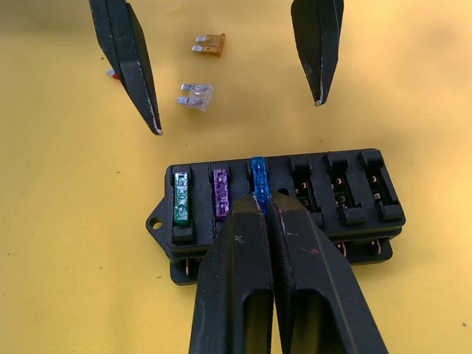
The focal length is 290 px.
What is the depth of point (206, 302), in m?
0.06
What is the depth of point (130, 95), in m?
0.12
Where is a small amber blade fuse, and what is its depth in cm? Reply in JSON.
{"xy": [210, 43], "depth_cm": 18.3}
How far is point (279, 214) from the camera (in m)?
0.08
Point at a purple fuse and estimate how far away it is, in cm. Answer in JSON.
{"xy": [220, 175], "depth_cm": 11.6}
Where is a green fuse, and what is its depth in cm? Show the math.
Pixel: (181, 186)
Opposite edges: (181, 172), (181, 226)
Apparent size = 226 - 172 = 54 px
Actual size: about 2.1 cm
Distance from the camera = focal length * actual size / apparent size = 290 * 2.1 / 54 = 11.3 cm
